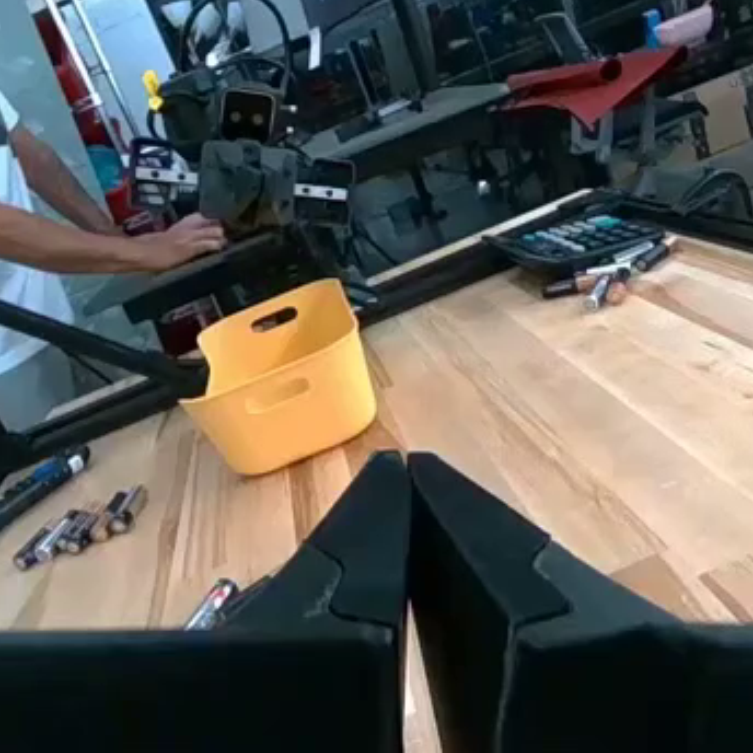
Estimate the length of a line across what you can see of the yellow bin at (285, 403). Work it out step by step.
True size ≈ 12.8 cm
Edges: (193, 416), (362, 348)
Size in the image = √((362 - 193)² + (416 - 348)²) = 182 px
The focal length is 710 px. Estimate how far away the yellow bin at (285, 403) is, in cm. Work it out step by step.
Depth = focal length × true size / size in the image = 710 × 12.8 / 182 = 49.9 cm
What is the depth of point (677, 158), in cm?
334.6
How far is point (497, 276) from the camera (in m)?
0.75
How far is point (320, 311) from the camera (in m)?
0.67
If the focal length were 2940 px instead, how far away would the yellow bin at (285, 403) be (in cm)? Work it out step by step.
Depth = focal length × true size / size in the image = 2940 × 12.8 / 182 = 206.8 cm
